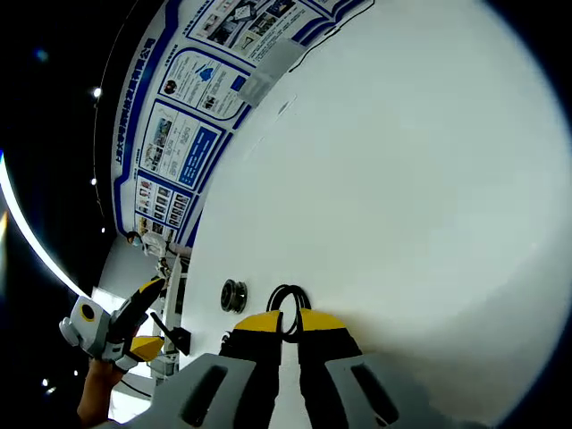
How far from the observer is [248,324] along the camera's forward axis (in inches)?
3.20

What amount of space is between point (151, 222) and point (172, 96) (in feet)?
8.145

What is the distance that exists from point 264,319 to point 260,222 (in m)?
0.171

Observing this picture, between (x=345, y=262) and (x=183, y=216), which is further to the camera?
(x=183, y=216)

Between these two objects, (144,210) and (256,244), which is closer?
(256,244)

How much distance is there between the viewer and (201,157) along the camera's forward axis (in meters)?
2.241

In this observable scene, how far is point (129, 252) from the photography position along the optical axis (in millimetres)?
3090

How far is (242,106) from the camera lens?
5.980ft

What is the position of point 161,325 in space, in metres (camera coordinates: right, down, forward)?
(-0.325, 0.264, 0.343)

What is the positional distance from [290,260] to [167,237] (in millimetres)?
4104

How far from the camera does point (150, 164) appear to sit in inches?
83.16

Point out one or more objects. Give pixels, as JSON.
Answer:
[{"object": "ring", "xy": [288, 299]}]

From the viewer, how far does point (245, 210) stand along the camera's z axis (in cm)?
32.2

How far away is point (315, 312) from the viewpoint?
0.101 meters

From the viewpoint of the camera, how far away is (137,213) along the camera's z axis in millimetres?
2744

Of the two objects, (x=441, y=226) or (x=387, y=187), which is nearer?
(x=441, y=226)

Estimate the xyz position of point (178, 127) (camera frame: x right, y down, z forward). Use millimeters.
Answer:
(-1376, -1162, 1833)

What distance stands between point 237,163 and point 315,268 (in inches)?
21.25
